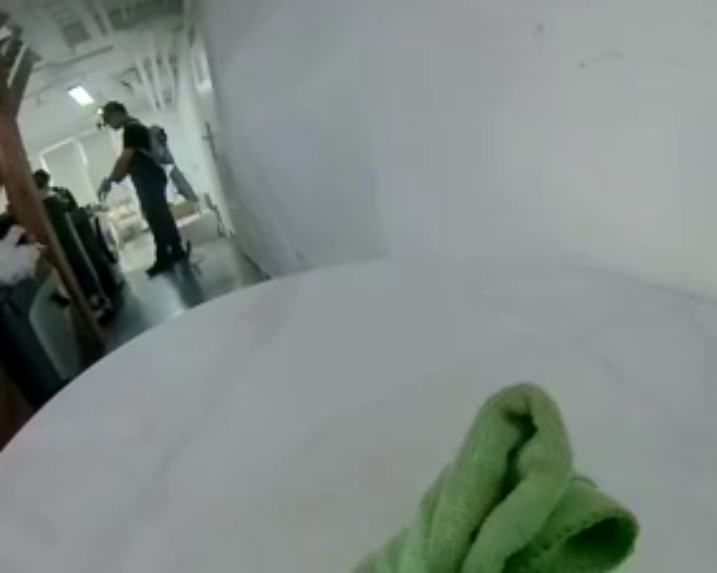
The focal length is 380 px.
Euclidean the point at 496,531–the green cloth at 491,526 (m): 0.002
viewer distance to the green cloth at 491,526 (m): 0.074
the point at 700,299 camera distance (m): 0.222
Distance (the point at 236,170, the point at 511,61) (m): 2.397
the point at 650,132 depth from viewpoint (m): 0.266
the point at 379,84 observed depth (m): 0.676
